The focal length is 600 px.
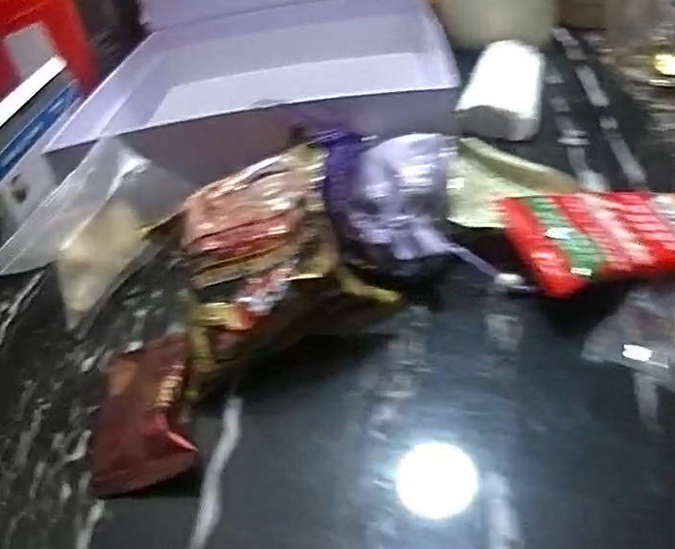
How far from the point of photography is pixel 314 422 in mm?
204

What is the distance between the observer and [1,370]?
0.252 metres

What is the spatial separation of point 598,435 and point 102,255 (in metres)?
0.219

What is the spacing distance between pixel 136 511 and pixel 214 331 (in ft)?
0.229

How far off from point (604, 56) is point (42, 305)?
0.460 meters

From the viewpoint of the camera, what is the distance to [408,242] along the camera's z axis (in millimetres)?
240

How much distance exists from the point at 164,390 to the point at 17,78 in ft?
0.891

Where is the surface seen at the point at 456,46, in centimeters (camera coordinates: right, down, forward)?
(10.0, -19.4, 47.1)

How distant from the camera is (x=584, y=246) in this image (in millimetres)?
227

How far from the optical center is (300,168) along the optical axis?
0.772 ft

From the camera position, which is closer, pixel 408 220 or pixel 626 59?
pixel 408 220

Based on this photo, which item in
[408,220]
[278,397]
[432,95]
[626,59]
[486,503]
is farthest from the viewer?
[626,59]

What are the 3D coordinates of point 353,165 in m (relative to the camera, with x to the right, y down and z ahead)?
(0.007, -0.048, 0.259)

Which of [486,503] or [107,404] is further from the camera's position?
[107,404]

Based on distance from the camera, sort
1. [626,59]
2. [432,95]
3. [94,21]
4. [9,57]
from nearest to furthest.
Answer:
[432,95]
[9,57]
[626,59]
[94,21]

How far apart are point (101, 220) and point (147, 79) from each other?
23.4 centimetres

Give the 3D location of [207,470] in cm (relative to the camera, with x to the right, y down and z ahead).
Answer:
(-4.5, 6.7, 19.3)

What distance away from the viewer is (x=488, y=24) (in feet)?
1.415

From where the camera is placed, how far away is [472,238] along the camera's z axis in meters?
0.267

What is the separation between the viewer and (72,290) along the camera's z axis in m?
0.259

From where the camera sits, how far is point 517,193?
271 mm

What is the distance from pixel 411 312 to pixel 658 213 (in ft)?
0.419
